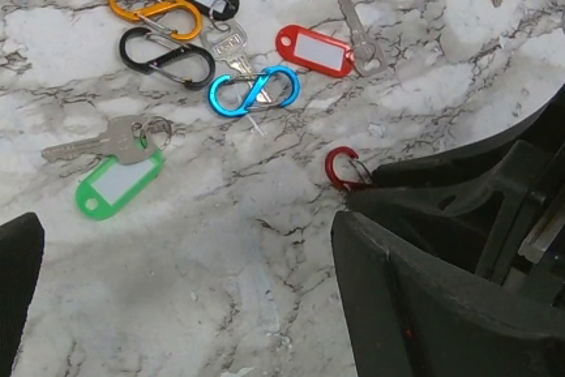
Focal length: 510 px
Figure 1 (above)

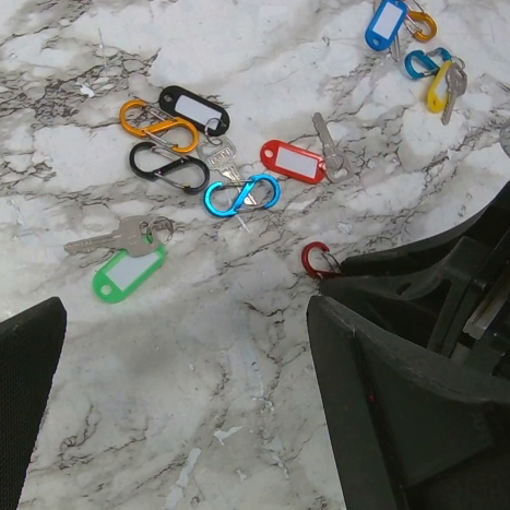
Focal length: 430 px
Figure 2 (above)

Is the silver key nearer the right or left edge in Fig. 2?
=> left
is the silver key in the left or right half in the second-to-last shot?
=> left
